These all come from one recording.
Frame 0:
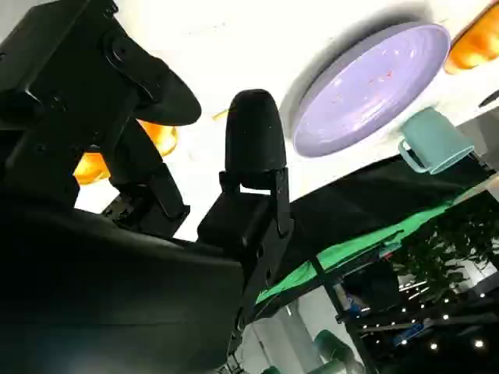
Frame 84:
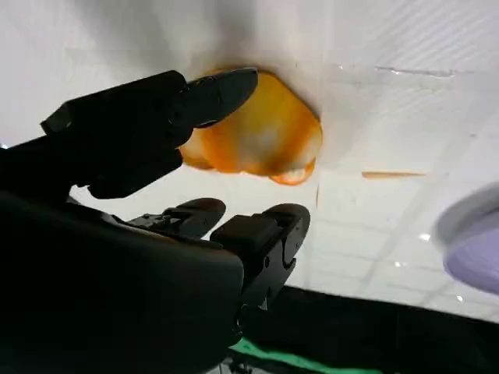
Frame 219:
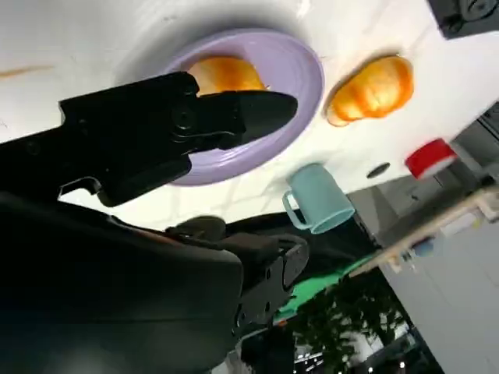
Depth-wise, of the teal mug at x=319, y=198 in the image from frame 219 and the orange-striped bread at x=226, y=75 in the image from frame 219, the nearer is the orange-striped bread.
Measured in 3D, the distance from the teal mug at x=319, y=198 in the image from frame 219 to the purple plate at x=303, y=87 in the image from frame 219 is 20.9 cm.
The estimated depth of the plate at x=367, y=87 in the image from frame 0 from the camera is 35.7 cm.
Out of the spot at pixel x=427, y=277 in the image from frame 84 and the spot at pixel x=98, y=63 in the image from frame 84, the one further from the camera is the spot at pixel x=427, y=277 in the image from frame 84.
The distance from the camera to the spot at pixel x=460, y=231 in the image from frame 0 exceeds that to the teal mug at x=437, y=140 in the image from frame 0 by 301.0 cm.
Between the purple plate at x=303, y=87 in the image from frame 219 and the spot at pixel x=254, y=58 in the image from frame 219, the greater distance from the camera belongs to the purple plate at x=303, y=87 in the image from frame 219.
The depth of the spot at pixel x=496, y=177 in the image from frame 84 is 19.9 cm.
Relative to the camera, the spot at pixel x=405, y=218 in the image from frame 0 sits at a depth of 96.8 cm.
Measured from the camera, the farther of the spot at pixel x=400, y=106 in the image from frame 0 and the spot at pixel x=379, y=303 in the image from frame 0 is the spot at pixel x=379, y=303 in the image from frame 0.
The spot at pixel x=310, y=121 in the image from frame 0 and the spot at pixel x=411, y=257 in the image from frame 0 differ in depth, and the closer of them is the spot at pixel x=310, y=121 in the image from frame 0.
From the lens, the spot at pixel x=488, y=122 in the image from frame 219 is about 146.8 cm away.
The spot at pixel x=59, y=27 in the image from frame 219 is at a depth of 18.2 cm.
